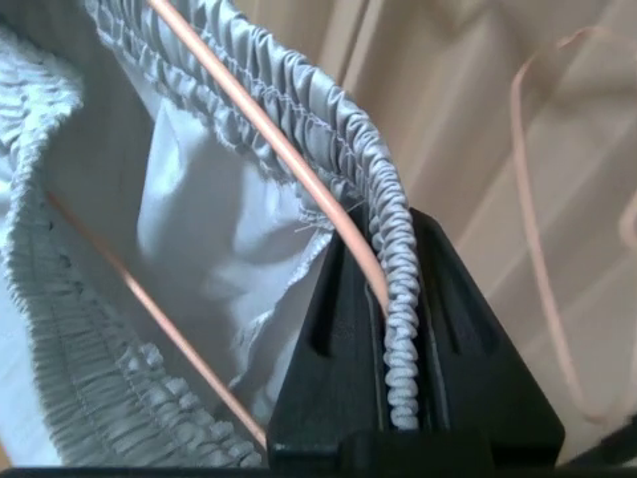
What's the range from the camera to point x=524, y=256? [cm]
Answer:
Roughly 60.9 cm from the viewpoint.
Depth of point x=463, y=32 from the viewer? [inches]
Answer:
Approximately 20.2 in.
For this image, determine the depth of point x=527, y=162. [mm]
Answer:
Approximately 536 mm.
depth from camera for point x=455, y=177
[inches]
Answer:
Depth: 24.1 in.
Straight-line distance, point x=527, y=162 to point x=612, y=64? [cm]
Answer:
Around 14.5 cm.
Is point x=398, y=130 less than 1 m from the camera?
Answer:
yes
